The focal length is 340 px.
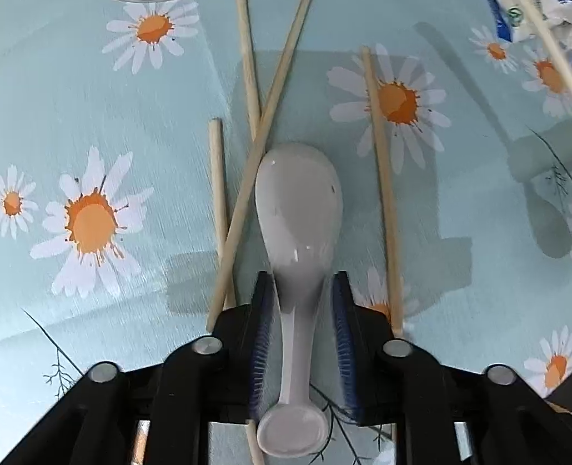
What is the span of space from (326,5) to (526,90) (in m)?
0.135

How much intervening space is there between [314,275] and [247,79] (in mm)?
93

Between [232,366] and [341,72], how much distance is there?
5.45 inches

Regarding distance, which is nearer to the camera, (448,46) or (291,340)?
(291,340)

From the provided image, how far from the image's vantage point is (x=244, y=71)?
14.8 cm

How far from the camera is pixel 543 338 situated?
149mm

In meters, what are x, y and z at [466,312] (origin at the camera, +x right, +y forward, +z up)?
(0.086, 0.147, -0.041)

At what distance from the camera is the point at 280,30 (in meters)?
0.152

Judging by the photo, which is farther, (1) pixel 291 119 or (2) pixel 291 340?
(1) pixel 291 119

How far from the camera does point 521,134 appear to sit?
6.27 inches

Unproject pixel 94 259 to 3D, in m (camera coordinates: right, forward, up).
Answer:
(-0.085, 0.136, -0.014)

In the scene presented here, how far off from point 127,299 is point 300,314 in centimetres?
7.4

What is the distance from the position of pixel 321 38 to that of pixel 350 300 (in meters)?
0.130

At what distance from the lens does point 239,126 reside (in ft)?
0.480

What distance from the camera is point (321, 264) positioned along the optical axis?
124 millimetres

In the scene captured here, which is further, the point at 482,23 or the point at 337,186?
the point at 482,23

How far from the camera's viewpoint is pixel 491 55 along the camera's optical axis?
16.3 centimetres

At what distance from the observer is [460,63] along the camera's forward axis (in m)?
0.160

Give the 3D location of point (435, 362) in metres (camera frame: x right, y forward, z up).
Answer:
(0.035, 0.073, -0.032)

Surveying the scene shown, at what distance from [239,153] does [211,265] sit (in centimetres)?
5.0

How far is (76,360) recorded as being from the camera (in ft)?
0.428
